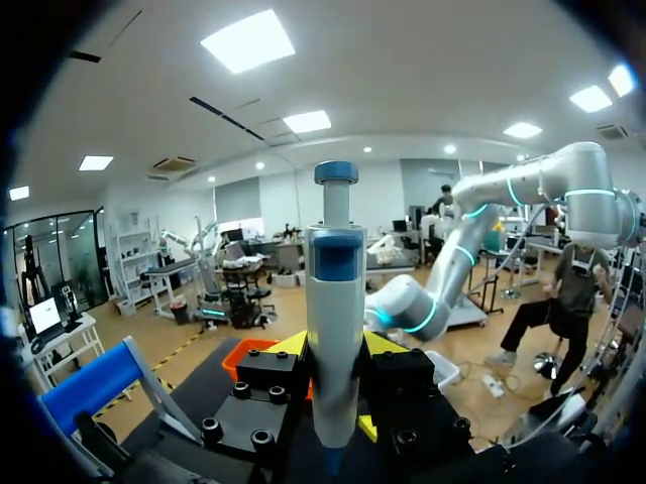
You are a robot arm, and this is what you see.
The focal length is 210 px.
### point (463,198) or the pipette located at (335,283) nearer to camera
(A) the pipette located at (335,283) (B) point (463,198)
(A)

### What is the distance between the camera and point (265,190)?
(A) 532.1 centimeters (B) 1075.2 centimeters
(A)

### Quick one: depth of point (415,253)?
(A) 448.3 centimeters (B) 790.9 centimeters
(A)

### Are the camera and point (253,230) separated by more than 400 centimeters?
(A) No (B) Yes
(B)

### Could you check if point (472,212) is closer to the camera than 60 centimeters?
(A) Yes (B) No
(A)

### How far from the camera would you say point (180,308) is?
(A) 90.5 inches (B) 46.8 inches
(A)

